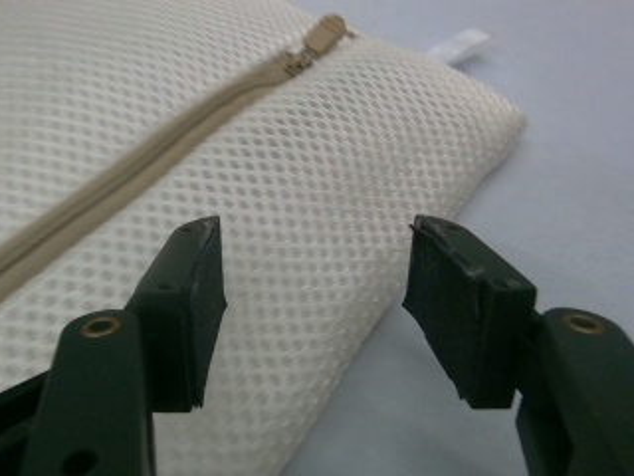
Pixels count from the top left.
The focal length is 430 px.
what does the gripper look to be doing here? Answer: It looks like it's lining up to grab the edge of a white mesh bag.
Depth estimate for the spot at (135, 258), please. I need it in cm. Round it. Answer: 11
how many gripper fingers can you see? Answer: two
Compute the depth of the small white tag located at (460, 46) in camera coordinates. I need it in cm. Round it. Answer: 21
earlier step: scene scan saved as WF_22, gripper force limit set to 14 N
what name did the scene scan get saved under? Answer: The scene scan was saved as WF_22.
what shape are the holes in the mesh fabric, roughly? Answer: small and roundish
